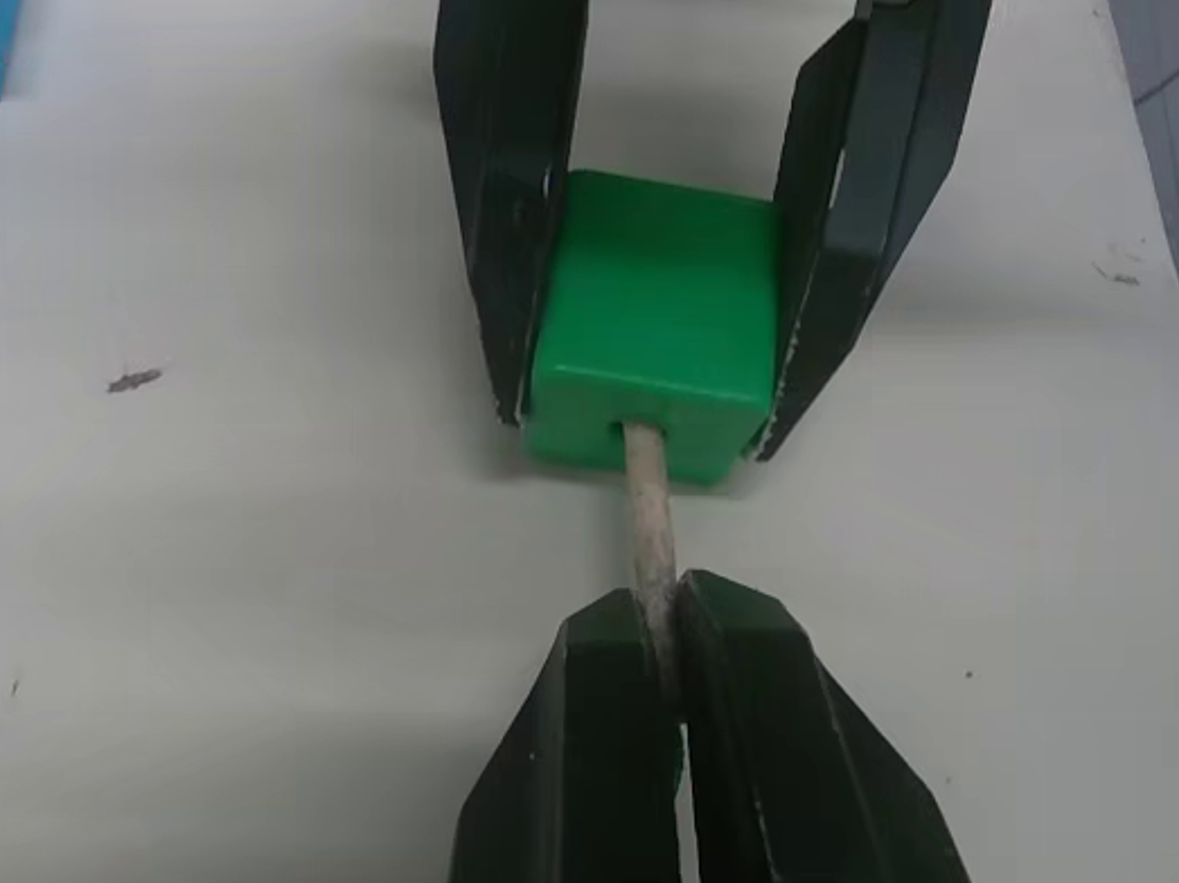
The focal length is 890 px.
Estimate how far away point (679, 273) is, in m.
0.108
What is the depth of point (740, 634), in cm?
7.9
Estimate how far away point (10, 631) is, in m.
0.112
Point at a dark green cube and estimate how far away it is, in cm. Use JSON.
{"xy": [657, 329], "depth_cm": 10.5}
